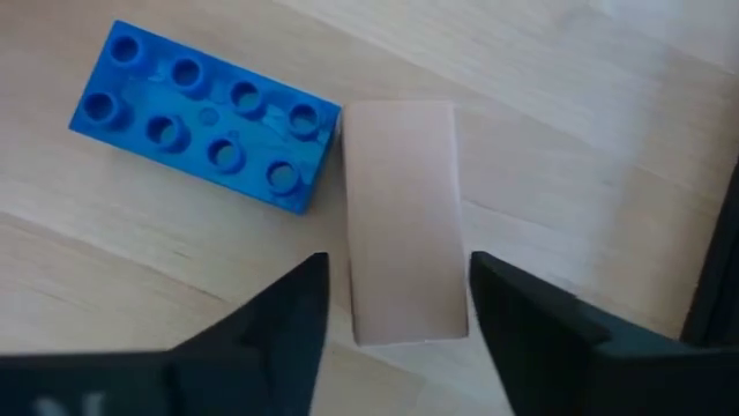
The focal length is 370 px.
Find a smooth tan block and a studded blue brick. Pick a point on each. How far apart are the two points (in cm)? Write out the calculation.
Smooth tan block: pixel (403, 220), depth ~ 9.4 cm
Studded blue brick: pixel (203, 110), depth ~ 9.8 cm
Difference in the image plane ~ 6.0 cm
Depth difference = 9.8 - 9.4 = 0.4 cm
Distance = sqrt(difference in the image plane**2 + depth difference**2) = sqrt(6.0**2 + 0.4**2) = 6.0 cm
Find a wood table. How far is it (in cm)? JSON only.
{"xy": [601, 127], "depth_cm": 13.4}
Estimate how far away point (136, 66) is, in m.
0.095
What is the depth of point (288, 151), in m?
0.100
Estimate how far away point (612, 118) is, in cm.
13.5
